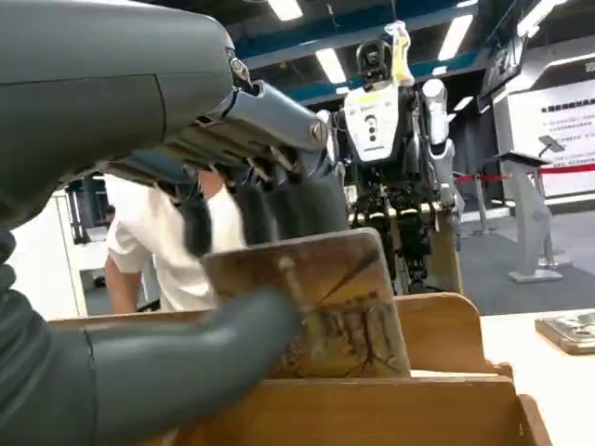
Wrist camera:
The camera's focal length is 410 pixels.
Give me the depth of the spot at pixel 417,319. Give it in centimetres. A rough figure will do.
14 centimetres
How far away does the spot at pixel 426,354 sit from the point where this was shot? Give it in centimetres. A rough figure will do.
14 centimetres
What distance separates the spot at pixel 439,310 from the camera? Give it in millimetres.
138 millimetres
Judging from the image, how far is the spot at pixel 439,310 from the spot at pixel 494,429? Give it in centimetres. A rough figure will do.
4 centimetres
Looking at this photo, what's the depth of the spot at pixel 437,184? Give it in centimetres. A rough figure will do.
199 centimetres
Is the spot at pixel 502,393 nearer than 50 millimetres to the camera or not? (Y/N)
N
